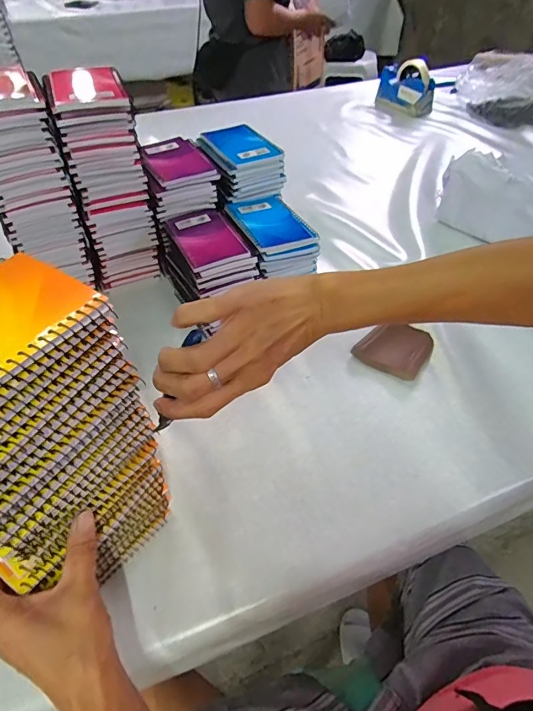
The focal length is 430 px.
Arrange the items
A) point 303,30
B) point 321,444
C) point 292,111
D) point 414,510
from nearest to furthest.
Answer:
point 414,510 < point 321,444 < point 292,111 < point 303,30

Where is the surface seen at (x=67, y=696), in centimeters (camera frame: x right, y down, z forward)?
(-12.5, 21.5, 27.4)

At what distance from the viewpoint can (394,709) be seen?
464 millimetres

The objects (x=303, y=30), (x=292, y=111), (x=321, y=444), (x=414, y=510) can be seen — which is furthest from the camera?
(x=303, y=30)

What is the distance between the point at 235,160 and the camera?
25.94 inches

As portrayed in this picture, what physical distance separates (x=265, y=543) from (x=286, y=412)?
169 mm

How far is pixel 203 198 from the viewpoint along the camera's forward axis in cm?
65.1

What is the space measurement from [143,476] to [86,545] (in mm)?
73

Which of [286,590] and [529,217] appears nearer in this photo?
[286,590]

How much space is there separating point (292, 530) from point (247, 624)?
93mm

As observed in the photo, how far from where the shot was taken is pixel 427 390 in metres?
0.571

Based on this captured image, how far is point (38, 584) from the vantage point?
314 millimetres

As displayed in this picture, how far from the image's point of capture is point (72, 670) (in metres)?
0.278

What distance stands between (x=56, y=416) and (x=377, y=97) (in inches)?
56.29

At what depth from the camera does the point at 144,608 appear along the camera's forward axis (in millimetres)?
401

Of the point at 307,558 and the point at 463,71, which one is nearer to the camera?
the point at 307,558

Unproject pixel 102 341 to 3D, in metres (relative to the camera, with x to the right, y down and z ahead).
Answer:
(-0.104, -0.009, 0.277)

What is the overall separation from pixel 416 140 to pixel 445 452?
3.148ft

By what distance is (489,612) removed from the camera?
54.0 centimetres

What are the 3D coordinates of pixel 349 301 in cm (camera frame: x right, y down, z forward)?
(6.3, -4.1, 33.0)

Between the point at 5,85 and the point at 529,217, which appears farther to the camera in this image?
the point at 529,217

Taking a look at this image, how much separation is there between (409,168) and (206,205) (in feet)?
1.911

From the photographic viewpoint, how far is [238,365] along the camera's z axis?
0.297 metres
